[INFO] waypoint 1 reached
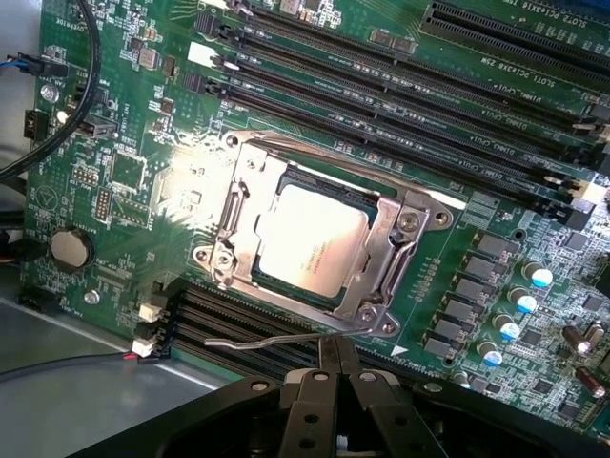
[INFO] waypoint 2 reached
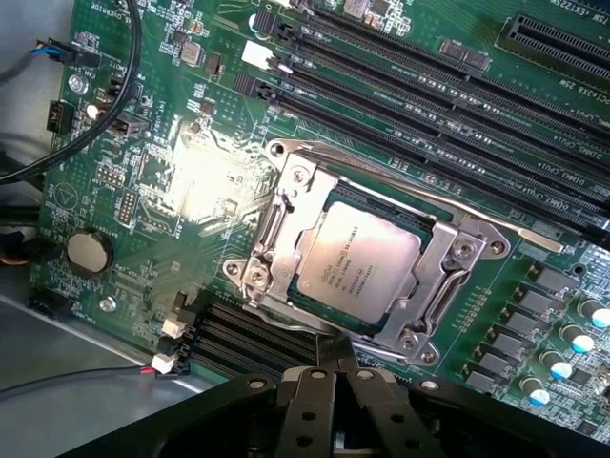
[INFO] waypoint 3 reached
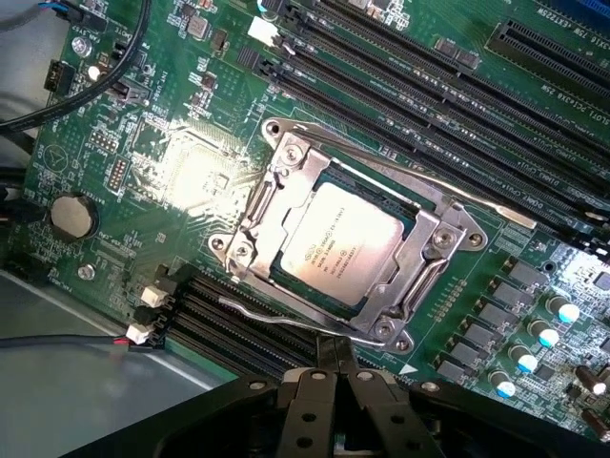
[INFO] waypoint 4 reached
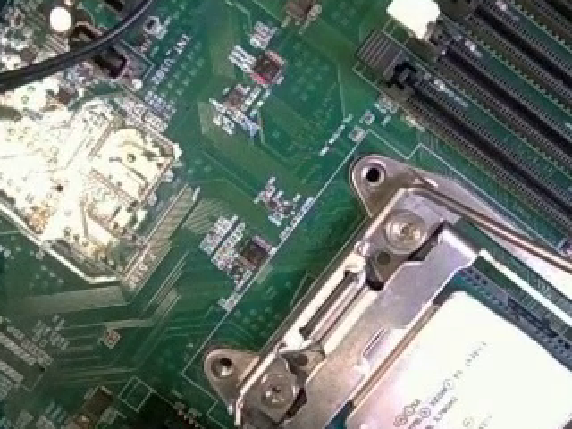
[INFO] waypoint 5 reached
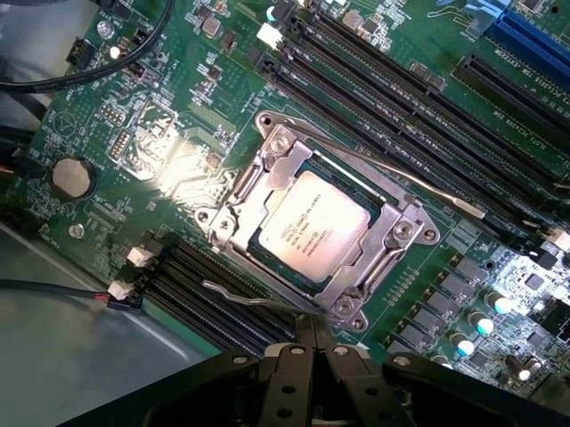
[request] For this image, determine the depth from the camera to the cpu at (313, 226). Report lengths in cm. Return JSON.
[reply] {"value_cm": 16.1}
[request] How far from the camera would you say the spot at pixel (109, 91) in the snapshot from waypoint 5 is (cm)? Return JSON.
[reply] {"value_cm": 17.0}
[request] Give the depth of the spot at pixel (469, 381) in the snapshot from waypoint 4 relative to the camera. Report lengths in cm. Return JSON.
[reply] {"value_cm": 15.2}
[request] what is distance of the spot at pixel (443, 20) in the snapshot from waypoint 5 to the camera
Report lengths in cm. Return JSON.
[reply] {"value_cm": 15.0}
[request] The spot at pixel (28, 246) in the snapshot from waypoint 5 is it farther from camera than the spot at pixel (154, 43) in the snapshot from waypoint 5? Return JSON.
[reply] {"value": true}
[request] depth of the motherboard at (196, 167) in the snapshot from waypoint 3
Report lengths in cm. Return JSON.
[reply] {"value_cm": 16.1}
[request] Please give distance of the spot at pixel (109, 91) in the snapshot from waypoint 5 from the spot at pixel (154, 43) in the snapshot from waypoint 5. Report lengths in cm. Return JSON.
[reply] {"value_cm": 3.9}
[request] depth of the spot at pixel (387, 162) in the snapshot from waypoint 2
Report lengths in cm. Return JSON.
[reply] {"value_cm": 14.1}
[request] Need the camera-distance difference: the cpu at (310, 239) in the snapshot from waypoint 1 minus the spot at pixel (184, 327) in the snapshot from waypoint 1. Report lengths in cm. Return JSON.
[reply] {"value_cm": -2.8}
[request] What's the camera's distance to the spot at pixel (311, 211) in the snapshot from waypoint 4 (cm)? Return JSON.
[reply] {"value_cm": 15.8}
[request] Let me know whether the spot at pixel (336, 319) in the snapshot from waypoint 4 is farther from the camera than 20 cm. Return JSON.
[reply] {"value": false}
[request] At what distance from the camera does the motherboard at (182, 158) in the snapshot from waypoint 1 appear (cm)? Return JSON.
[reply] {"value_cm": 16.7}
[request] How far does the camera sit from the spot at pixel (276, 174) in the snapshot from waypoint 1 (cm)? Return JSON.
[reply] {"value_cm": 15.5}
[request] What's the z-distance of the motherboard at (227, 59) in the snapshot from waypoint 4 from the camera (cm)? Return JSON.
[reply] {"value_cm": 15.6}
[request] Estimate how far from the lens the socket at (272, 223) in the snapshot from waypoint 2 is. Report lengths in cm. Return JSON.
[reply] {"value_cm": 15.1}
